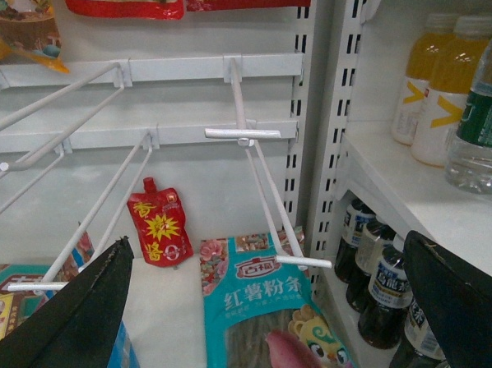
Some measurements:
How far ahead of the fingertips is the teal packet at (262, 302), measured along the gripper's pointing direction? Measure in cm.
25.3 centimeters.
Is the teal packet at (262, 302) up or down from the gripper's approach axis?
Down.
